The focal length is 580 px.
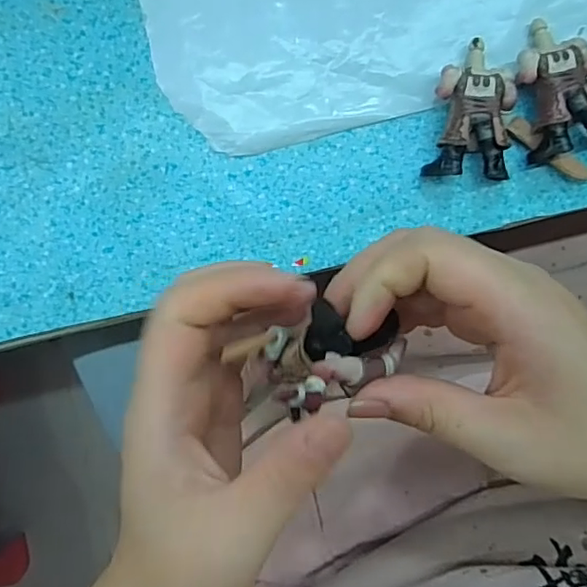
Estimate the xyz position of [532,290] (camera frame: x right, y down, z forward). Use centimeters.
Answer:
(7.4, -0.2, 17.7)

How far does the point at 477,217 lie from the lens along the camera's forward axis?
263 millimetres

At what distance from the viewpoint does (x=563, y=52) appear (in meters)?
0.234

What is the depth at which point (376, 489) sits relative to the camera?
0.329 meters

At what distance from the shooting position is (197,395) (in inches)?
7.91

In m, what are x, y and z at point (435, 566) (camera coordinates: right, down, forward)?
(0.067, 0.124, 0.283)

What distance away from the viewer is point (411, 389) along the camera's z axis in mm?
198

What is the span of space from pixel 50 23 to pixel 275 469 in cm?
21.3

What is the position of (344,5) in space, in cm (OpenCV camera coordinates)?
(2.4, -13.0, 24.6)

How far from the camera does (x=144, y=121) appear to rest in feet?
0.840

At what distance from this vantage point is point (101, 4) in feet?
0.818

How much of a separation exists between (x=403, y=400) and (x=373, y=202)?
101mm

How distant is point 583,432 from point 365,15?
0.189 metres

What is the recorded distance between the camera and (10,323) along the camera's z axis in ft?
0.898

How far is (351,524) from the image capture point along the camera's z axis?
32.9 cm
